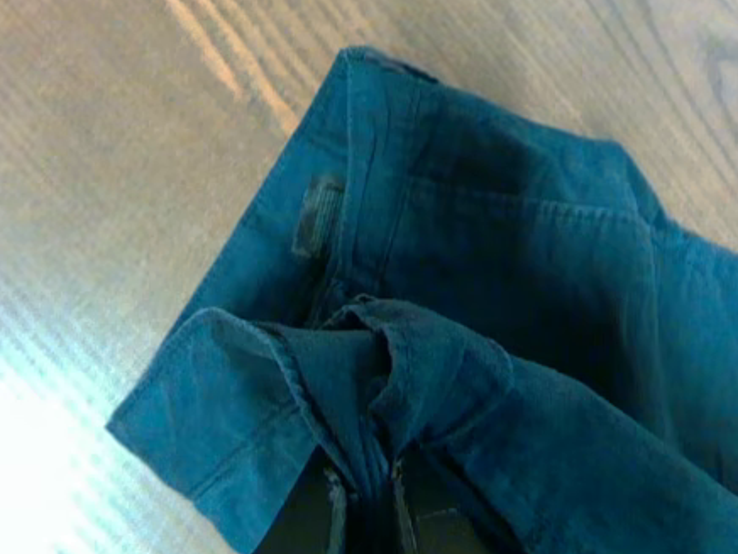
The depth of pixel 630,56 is 0.317 meters.
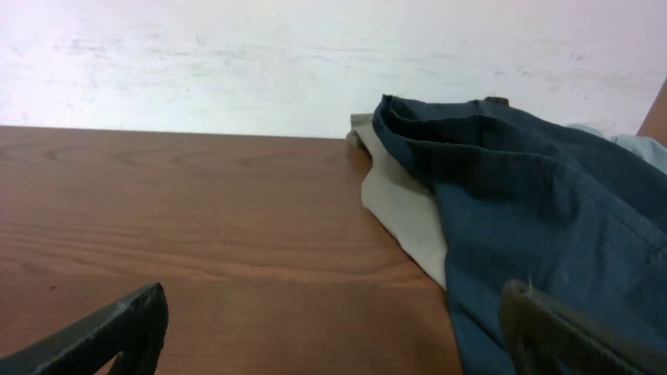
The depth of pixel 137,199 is 0.422 meters.
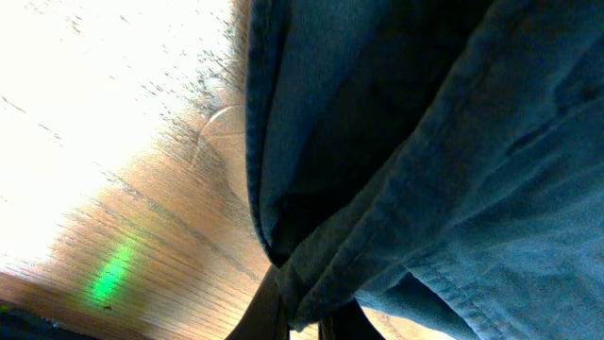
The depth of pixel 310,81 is 0.065 meters.
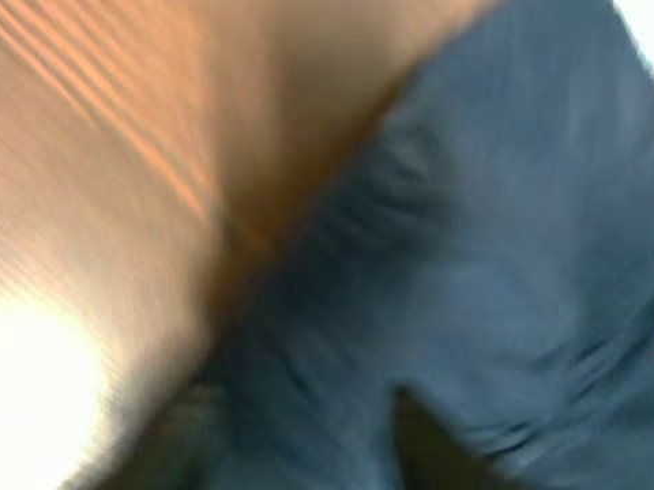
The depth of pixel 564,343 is 0.333 meters.
